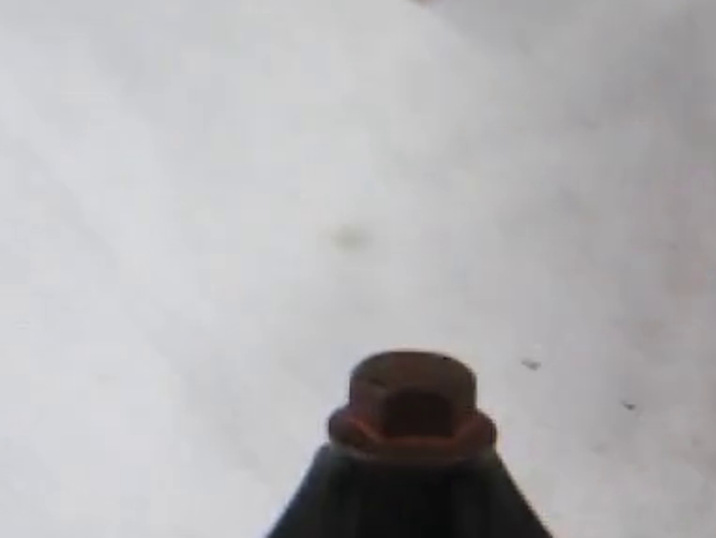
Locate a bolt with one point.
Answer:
[414,403]

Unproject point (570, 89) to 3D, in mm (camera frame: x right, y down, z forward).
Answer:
(50, -42, 214)

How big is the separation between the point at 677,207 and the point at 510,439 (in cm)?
6.8

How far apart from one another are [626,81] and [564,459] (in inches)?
3.57

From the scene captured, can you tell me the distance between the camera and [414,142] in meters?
0.23

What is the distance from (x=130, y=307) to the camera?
0.26 metres

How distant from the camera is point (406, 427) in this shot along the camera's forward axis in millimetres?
106

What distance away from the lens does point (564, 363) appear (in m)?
0.22

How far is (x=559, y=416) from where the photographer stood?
0.732ft

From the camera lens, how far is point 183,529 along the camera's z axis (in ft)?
0.83

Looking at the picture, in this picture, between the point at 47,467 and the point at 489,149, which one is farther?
the point at 47,467

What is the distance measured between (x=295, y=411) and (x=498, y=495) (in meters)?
0.15

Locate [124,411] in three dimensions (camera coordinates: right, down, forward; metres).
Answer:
(-0.063, 0.039, 0.258)

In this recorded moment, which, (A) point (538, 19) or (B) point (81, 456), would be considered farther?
(B) point (81, 456)

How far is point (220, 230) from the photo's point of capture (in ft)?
0.80

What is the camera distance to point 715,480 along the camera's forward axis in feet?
0.70

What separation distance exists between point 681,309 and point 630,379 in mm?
20
